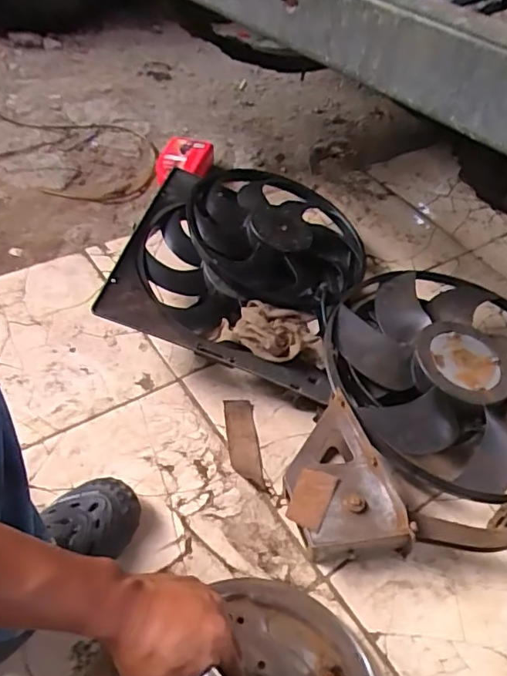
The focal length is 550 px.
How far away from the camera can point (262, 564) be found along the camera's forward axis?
75.0 cm

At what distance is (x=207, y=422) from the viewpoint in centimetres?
87.4

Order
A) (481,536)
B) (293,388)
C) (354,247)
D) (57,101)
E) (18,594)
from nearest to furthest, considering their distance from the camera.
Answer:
1. (18,594)
2. (481,536)
3. (293,388)
4. (354,247)
5. (57,101)

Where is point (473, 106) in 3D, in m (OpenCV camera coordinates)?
(0.239, -0.252, 0.594)

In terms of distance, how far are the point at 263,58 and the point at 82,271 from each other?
568mm

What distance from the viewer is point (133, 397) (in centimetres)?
88.1

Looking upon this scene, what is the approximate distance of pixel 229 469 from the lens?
32.59 inches

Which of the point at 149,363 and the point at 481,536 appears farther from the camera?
the point at 149,363

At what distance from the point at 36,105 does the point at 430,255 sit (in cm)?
98.2

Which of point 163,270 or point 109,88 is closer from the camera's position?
point 163,270

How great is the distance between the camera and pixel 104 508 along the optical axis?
70.5 centimetres

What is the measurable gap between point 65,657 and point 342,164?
116.8 cm

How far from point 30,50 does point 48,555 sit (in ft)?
4.845

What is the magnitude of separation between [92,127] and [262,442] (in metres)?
0.858

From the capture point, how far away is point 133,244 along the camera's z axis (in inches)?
37.57

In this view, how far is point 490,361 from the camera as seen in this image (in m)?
0.919

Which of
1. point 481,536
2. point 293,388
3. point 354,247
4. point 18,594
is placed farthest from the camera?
point 354,247

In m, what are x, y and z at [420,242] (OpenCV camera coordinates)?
(0.381, -0.217, 1.241)

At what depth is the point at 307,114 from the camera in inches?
58.00

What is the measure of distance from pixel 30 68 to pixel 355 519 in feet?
4.262

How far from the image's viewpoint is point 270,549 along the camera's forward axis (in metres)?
0.766

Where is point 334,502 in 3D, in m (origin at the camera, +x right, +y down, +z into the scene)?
(0.111, 0.227, 0.750)

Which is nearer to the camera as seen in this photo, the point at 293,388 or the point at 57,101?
the point at 293,388
